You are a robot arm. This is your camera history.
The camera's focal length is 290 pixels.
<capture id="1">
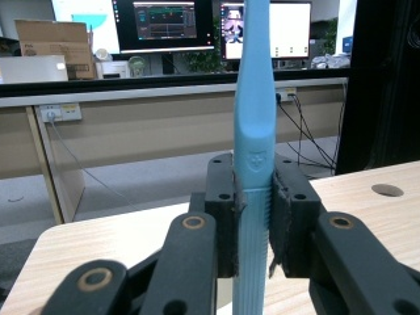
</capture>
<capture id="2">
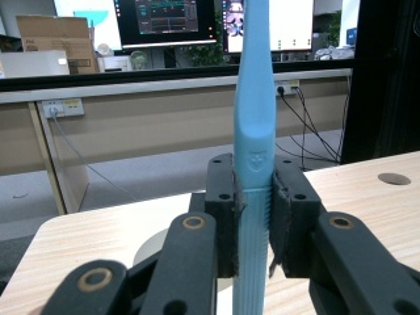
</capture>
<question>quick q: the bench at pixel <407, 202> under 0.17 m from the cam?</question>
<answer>Nope.</answer>
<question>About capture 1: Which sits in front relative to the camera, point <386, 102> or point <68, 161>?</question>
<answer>point <386, 102></answer>
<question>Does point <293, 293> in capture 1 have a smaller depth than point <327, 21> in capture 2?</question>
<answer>Yep.</answer>
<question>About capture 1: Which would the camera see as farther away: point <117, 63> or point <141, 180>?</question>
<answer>point <141, 180></answer>
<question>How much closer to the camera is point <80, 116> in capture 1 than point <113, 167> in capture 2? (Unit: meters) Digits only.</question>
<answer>0.93</answer>
